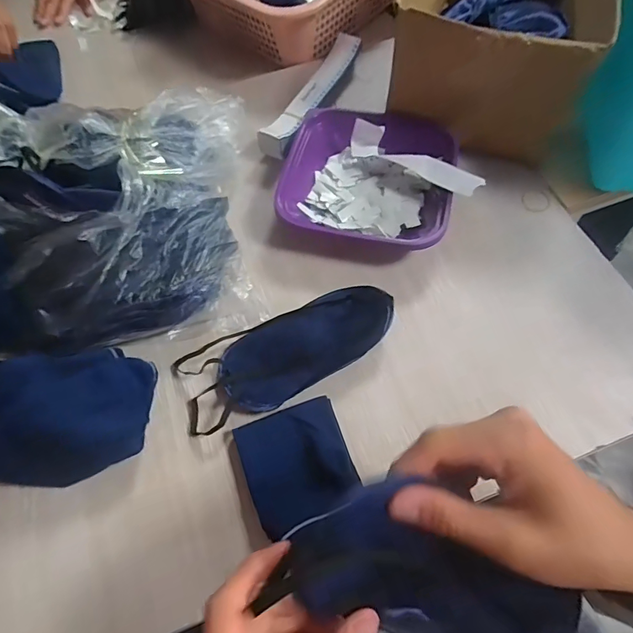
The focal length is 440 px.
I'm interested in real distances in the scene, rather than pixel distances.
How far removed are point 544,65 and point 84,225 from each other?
1.527ft

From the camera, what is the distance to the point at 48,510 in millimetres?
372

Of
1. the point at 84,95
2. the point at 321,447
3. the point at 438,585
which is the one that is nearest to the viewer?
the point at 438,585

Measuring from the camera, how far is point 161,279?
0.401m

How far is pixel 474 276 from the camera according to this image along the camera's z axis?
18.09 inches

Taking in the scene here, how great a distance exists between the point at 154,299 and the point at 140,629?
259 millimetres

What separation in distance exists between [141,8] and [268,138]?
16.65 inches

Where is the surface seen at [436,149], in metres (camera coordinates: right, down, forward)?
(0.141, -0.195, 0.509)

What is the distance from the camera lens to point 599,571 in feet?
0.667

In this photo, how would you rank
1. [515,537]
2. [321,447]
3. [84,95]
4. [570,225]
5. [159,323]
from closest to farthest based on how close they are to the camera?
1. [515,537]
2. [321,447]
3. [159,323]
4. [570,225]
5. [84,95]

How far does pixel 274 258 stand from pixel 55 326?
0.219 m

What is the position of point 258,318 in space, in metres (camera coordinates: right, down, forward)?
(-0.059, 0.002, 0.445)

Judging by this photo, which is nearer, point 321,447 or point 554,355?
point 321,447

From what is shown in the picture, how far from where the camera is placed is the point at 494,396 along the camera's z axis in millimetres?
396

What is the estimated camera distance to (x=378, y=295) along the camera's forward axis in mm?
425

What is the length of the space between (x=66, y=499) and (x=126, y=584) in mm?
92

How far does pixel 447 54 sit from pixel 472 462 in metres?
0.418

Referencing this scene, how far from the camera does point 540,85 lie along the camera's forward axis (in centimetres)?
46.3

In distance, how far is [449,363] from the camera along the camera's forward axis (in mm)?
414

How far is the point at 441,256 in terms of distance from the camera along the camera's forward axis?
0.470 meters

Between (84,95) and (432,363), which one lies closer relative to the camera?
(432,363)

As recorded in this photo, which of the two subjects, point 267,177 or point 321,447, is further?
point 267,177

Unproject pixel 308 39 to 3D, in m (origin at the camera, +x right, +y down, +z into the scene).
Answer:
(-0.011, -0.391, 0.614)
